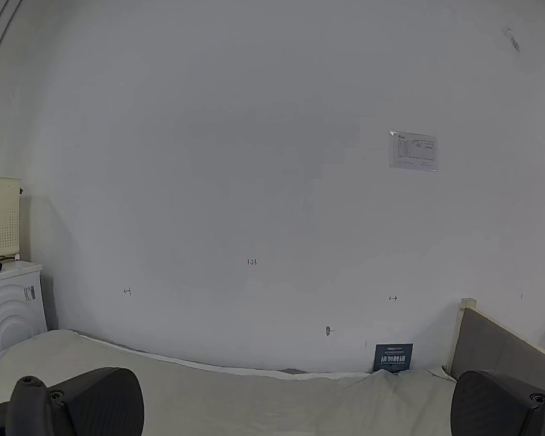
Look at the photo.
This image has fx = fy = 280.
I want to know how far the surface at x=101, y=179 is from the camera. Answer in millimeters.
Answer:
Close to 1254 mm.
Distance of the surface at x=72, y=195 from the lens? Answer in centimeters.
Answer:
Somewhere near 128.6 cm.
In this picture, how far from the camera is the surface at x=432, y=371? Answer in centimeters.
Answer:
Looks like 92.3 cm.
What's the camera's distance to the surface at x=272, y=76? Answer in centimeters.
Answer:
Looks like 113.8 cm.
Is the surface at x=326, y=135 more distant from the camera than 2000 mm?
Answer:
Nope
